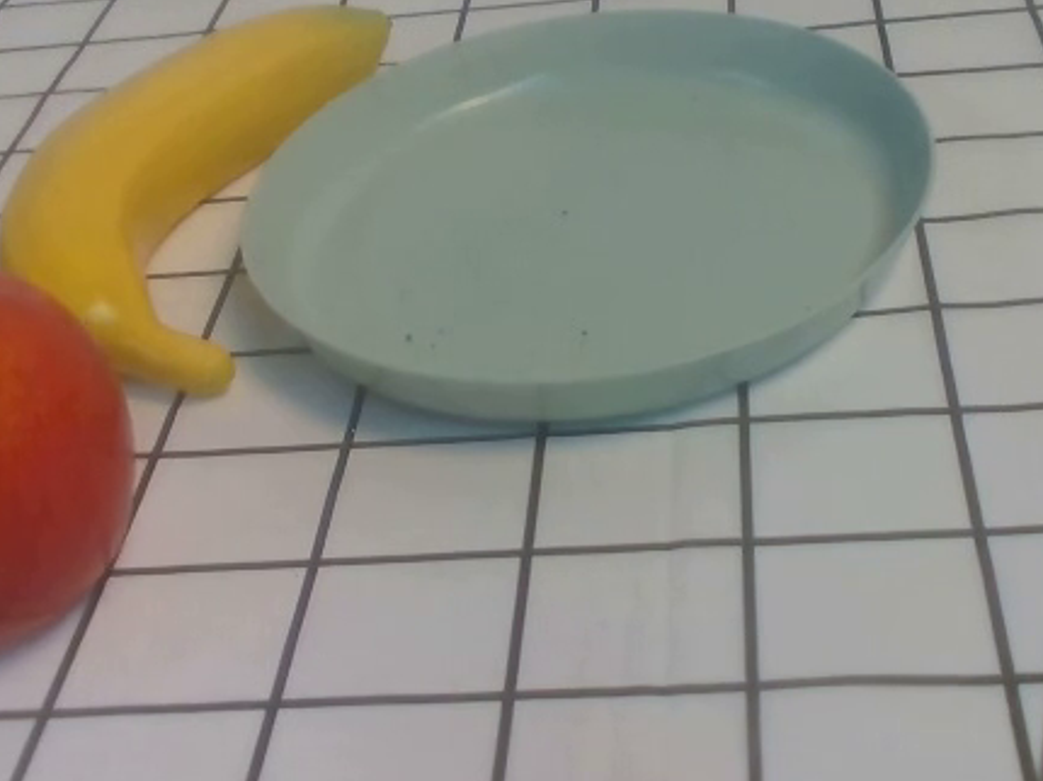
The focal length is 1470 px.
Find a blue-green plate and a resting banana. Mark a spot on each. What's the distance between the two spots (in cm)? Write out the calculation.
Blue-green plate: at (612, 212), depth: about 40.9 cm
Resting banana: at (190, 124), depth: about 42.7 cm
Offset across the image: about 12.5 cm
Depth offset = 42.7 - 40.9 = 1.8 cm
Total distance = sqrt(offset across the image^2 + depth offset^2) = sqrt(12.5^2 + 1.8^2) = 12.6 cm
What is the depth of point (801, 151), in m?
0.418
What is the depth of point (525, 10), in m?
0.519
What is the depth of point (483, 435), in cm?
35.1
